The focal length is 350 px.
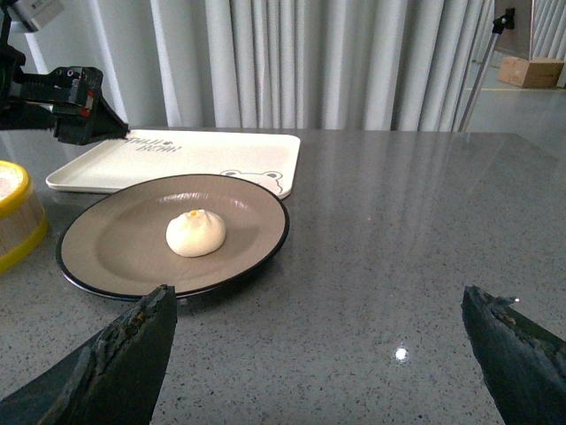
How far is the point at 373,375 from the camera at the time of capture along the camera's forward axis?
10.15 inches

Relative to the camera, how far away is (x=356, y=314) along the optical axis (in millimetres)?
310

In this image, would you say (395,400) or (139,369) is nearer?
(139,369)

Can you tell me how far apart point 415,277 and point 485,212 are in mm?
186

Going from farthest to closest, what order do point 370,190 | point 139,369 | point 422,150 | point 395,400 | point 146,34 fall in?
point 146,34 → point 422,150 → point 370,190 → point 395,400 → point 139,369

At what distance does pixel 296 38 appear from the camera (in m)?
0.693

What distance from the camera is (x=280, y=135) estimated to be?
0.746 metres

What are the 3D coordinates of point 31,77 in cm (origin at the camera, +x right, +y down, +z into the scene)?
(-23.2, -12.8, 32.1)

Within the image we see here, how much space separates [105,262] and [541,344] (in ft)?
1.095

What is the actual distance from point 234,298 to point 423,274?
190mm

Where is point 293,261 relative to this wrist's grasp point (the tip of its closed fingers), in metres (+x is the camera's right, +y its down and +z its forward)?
(0.002, 0.025, 0.275)

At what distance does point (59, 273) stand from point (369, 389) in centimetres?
31.7

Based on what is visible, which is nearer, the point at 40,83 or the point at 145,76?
the point at 40,83

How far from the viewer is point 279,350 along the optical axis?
0.277 meters

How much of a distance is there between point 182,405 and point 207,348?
48 mm

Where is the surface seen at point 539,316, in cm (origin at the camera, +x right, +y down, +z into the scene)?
(22.7, 8.8, 30.9)

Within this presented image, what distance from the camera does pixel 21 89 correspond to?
0.316 meters

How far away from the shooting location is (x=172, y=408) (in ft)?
0.773

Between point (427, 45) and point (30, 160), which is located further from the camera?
point (427, 45)

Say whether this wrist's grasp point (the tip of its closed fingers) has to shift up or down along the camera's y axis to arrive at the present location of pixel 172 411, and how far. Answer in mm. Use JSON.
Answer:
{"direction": "down", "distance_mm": 108}

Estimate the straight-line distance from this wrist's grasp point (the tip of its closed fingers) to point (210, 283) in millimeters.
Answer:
187

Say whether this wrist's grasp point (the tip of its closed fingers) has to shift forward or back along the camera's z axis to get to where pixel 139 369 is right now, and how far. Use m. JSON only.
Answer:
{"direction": "back", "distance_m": 0.022}

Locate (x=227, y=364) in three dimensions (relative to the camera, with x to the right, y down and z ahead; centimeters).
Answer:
(-4.2, 11.2, 26.6)

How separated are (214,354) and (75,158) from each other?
1.742ft

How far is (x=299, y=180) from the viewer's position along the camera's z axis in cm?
54.9

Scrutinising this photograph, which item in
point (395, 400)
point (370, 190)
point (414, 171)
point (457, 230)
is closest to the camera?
point (395, 400)

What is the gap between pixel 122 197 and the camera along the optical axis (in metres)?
0.401
